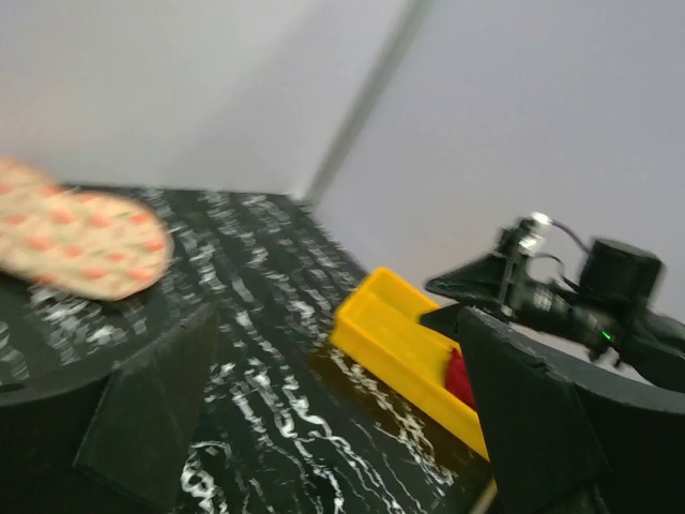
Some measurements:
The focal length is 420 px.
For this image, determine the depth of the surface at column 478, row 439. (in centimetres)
63.2 centimetres.
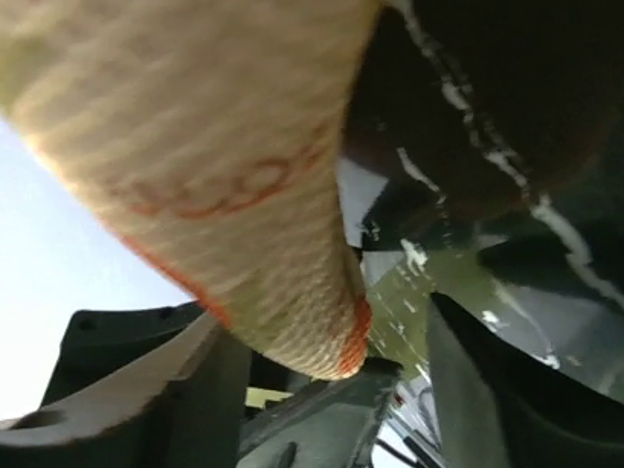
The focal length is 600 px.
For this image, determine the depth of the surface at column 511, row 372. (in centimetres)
9.0 centimetres.
